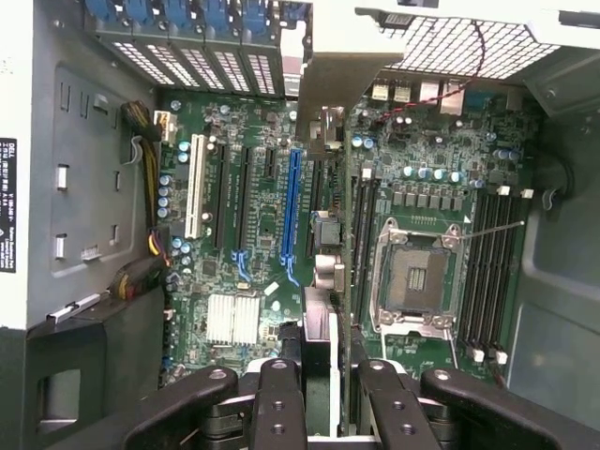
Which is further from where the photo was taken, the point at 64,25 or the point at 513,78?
the point at 513,78

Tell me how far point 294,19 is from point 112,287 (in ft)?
0.686

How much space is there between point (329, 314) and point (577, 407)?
0.776ft

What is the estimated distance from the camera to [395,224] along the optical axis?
1.048 feet

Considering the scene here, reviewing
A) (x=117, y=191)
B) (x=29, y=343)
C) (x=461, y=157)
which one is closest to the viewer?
(x=29, y=343)

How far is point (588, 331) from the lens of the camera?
0.815ft

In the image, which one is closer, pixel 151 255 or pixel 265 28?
pixel 265 28

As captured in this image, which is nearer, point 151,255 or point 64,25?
point 64,25

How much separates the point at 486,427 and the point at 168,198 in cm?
28.5

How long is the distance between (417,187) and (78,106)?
25.4cm

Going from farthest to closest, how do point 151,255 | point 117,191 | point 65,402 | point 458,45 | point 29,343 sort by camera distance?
point 151,255, point 117,191, point 458,45, point 65,402, point 29,343

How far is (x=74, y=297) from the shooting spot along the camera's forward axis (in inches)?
8.64

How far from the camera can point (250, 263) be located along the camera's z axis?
12.69 inches

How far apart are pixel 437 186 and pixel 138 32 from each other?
24.8 centimetres

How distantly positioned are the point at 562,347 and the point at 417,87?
22.4 cm

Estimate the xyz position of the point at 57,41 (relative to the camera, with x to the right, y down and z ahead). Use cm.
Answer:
(-12.2, -9.5, 18.5)

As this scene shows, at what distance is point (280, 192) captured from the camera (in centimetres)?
31.7

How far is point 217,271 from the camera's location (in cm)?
32.2

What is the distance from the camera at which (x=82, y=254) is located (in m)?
0.226

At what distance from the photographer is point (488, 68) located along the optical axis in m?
0.257

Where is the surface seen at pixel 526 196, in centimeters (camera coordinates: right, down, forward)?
(18.6, -2.7, 30.0)

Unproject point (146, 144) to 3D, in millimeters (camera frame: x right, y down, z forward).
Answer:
(-118, -66, 284)

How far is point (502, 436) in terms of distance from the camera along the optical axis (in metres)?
0.085
